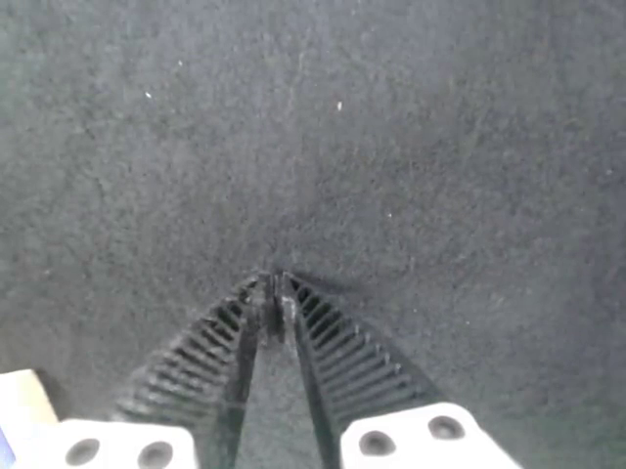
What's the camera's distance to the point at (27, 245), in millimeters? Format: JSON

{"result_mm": 126}

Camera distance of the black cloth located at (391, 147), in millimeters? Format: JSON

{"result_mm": 114}

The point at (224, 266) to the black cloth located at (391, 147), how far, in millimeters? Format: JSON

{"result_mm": 56}

